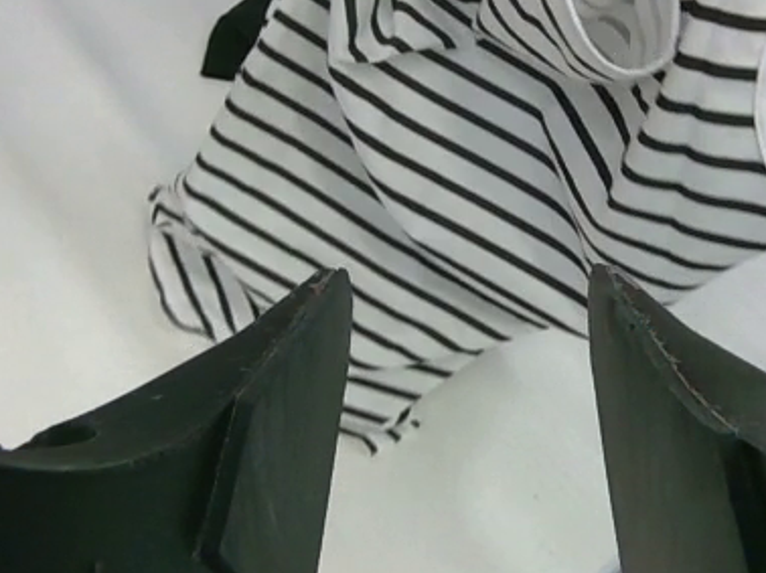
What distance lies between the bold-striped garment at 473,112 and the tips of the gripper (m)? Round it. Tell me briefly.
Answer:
The bold-striped garment at 473,112 is 0.21 metres away.
